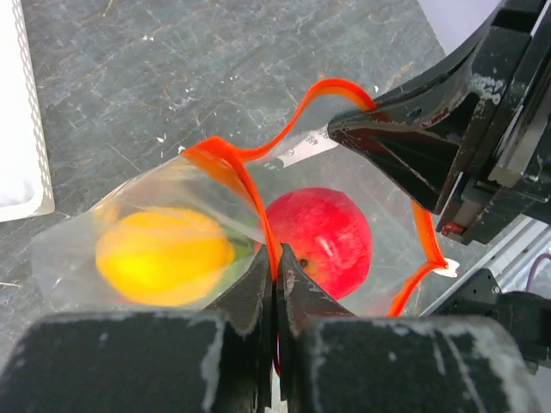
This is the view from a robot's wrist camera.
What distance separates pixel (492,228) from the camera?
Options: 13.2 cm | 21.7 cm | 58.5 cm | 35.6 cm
13.2 cm
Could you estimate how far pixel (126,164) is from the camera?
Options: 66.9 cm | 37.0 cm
37.0 cm
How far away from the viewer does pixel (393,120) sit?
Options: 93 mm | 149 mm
149 mm
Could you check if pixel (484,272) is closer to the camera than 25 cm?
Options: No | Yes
No
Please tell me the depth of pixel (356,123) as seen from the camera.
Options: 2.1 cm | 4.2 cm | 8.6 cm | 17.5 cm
17.5 cm
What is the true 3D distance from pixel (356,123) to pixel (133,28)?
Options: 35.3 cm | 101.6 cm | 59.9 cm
35.3 cm
